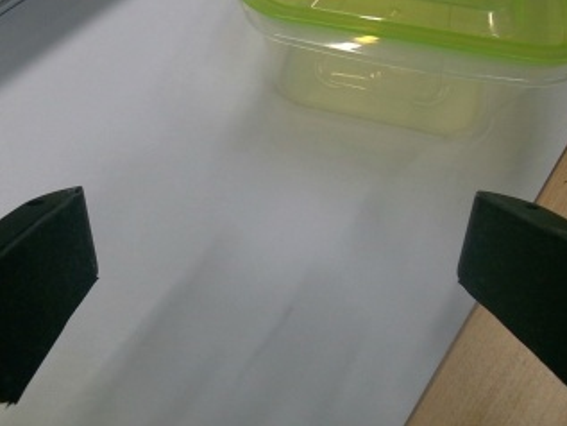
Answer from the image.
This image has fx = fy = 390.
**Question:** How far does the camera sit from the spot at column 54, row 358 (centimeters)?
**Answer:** 11.6 cm

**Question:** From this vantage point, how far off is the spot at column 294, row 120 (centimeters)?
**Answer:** 16.2 cm

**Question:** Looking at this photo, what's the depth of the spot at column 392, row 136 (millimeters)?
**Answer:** 161 mm

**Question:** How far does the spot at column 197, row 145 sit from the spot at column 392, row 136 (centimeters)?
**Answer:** 7.9 cm

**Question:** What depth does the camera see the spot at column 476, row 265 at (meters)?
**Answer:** 0.090 m

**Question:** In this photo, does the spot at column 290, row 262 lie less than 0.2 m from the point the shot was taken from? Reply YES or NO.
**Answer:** YES

